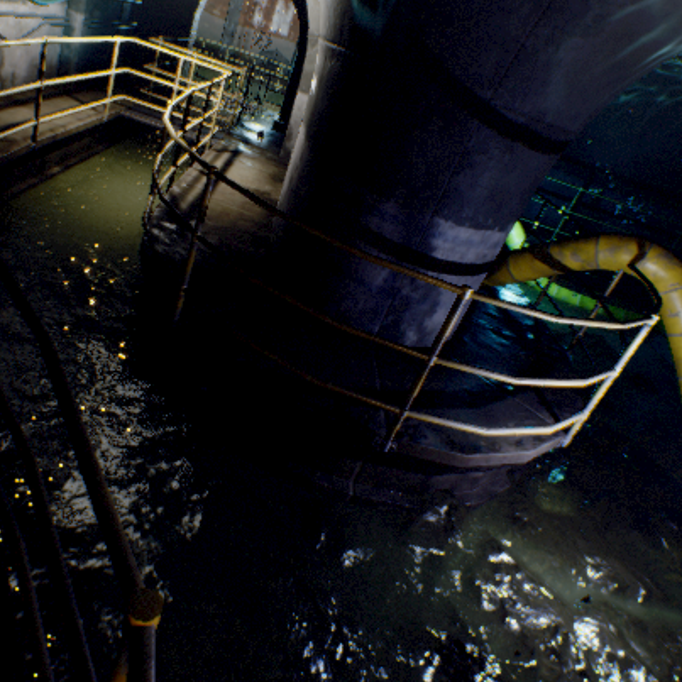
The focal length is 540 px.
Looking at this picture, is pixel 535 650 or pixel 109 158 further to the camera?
pixel 109 158

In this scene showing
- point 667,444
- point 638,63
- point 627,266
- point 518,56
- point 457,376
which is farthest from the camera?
point 667,444

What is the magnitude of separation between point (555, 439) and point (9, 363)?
475 centimetres

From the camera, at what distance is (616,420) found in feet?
26.0

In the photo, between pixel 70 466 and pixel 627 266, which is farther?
pixel 627 266

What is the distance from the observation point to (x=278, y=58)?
93.6 feet

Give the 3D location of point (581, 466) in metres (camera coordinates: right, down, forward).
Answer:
(2.41, 1.25, 5.89)

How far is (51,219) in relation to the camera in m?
6.97

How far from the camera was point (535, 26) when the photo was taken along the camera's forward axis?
359 cm

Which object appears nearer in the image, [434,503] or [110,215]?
[434,503]

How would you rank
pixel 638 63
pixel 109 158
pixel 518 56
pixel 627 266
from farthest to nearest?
pixel 109 158
pixel 627 266
pixel 638 63
pixel 518 56

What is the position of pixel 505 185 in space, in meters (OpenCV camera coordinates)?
(1.34, -1.31, 4.55)

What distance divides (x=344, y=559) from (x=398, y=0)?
4.03m

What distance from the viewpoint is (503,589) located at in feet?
13.7

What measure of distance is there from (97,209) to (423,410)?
6.03 metres

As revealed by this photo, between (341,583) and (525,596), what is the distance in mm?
1334

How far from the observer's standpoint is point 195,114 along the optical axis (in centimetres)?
1574

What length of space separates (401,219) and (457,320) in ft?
4.87

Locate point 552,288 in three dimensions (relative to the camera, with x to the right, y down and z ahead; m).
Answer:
(4.22, -1.12, 11.38)

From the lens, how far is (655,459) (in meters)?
7.20

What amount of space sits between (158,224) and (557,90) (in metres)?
3.96

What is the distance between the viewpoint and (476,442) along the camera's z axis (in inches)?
171

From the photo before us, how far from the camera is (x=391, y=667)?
3.53 m
